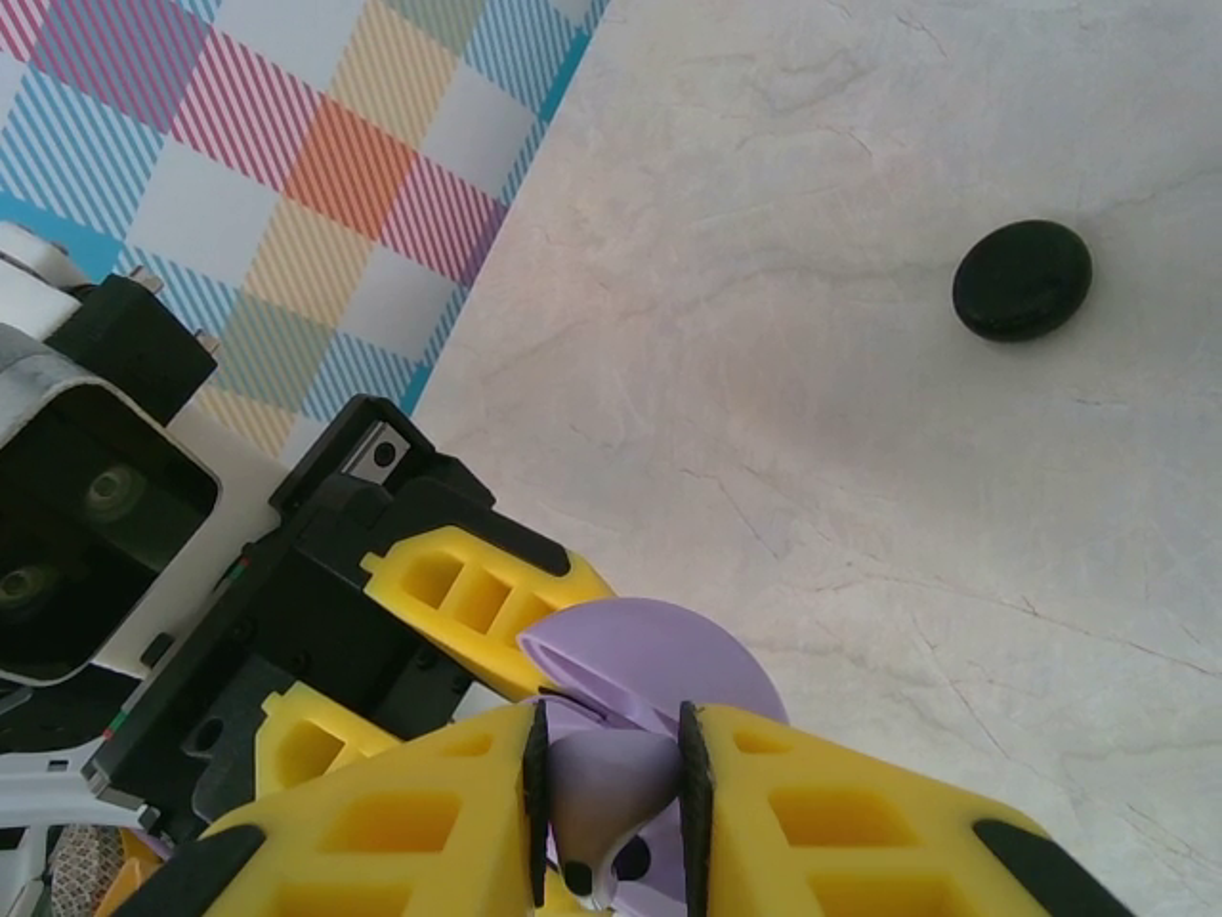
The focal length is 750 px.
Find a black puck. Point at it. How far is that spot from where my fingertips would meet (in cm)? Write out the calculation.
Where the fingertips would meet: pixel (614, 744), depth: about 9.3 cm
Black puck: pixel (1024, 277), depth: about 28.5 cm
Ahead = object depth - fingertip depth = 28.5 - 9.3 = 19.2 cm
Right of the fingertips: about 16.0 cm
Down from the fingertips: about -10.5 cm
Distance = sqrt(ahead^2 + right^2 + down^2) = sqrt(19.2^2 + 16.0^2 + (-10.5)^2) = 27.1 cm
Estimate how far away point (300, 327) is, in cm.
66.7
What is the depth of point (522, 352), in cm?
57.8
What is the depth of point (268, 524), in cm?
16.2
